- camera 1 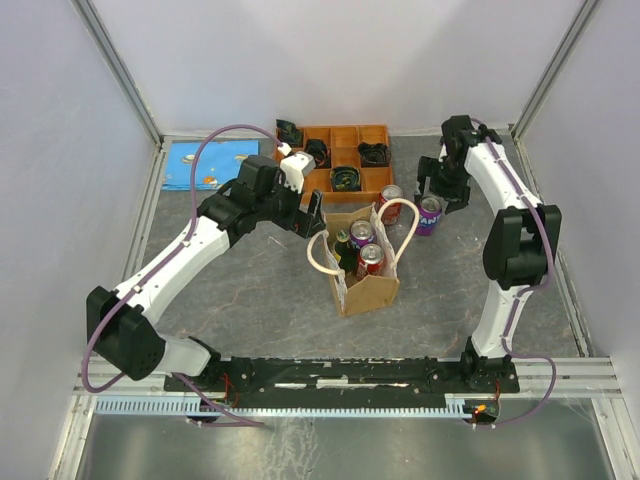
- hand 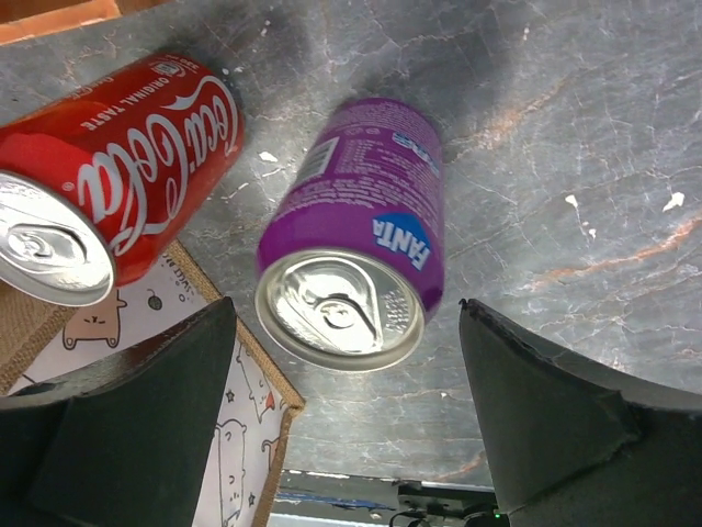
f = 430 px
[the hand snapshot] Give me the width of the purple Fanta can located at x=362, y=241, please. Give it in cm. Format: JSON {"value_cm": 5.9}
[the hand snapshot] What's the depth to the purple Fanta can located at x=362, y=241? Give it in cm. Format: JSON {"value_cm": 12.1}
